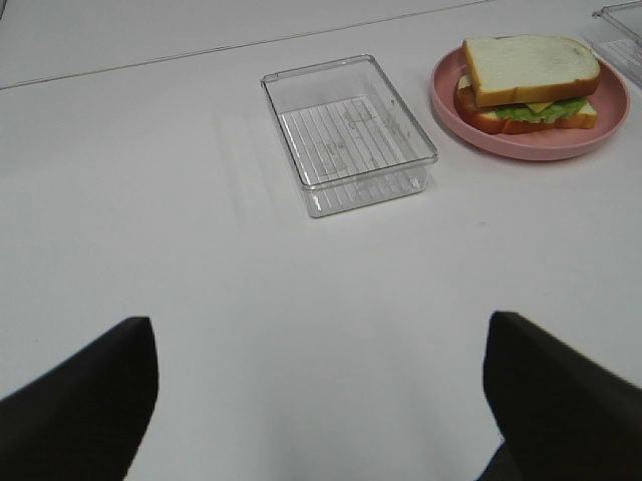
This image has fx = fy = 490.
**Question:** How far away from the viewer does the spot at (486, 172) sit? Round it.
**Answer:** 51 cm

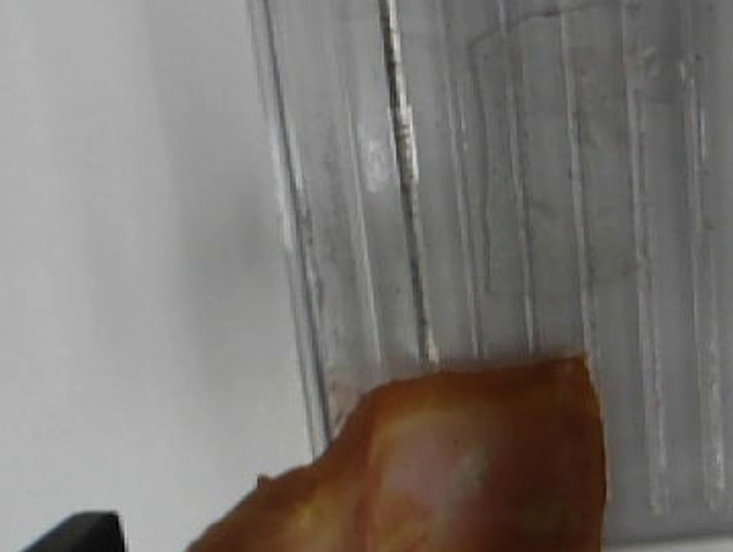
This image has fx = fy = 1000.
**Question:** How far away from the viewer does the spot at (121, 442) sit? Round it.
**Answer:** 20 cm

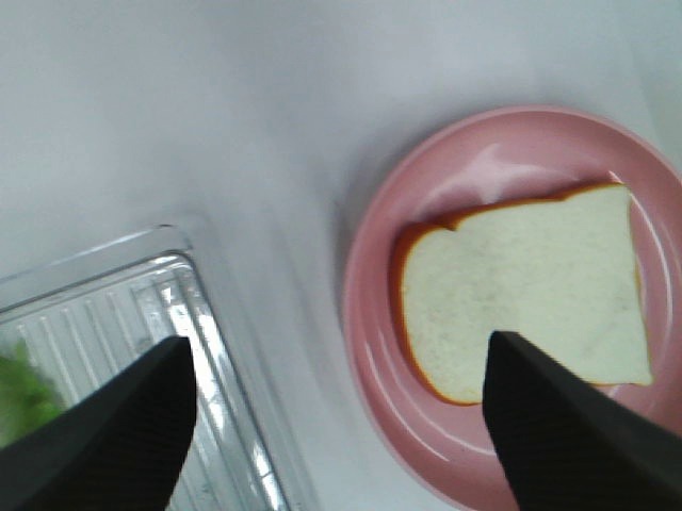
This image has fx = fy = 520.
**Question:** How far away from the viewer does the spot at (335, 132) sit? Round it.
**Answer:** 28 cm

